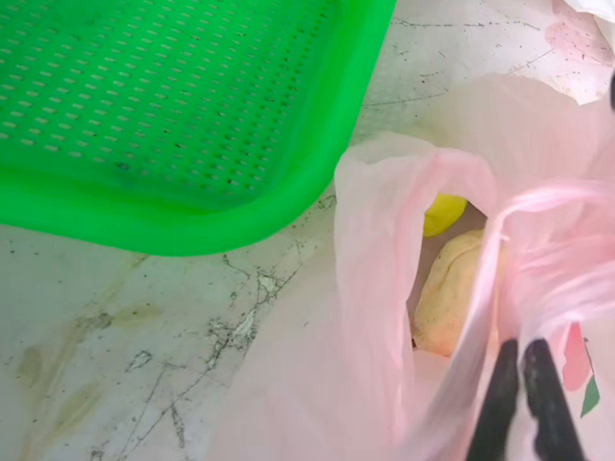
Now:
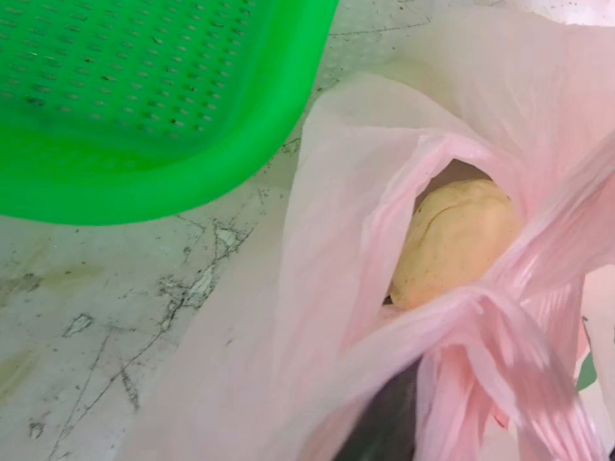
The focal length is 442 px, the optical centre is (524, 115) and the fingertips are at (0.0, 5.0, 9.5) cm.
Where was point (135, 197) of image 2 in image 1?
[206, 234]
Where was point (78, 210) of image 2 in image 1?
[158, 243]
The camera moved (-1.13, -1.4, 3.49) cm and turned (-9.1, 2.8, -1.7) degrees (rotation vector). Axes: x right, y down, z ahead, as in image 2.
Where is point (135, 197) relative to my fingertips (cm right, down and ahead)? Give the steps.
Match in image 1: (206, 234)
Lens distortion: small
With the camera's turn undone = (206, 234) rotated by (9.1, -2.8, 1.7) degrees = (179, 154)
Parallax in x = 179 - 135 = 44 px
Pixels from centre = 179 - 524 = -345 px
Depth = (focal length × move right - pixels from centre × move ahead) / parallax = (442 × (-1.13) - (-345) × 3.49) / 44 = (-499.46 - (-1204.05)) / 44 = 704.59 / 44 = 16.0 cm
Right of the camera ≈ -14.1 cm
Down from the camera ≈ 2.8 cm
Offset = (right, down, depth) - fingertips = (-14.1, 2.8, 16.0) - (0.0, 5.0, 9.5) = (-14.1, -2.2, 6.5) cm
Would the fingertips close on that exact spot? no
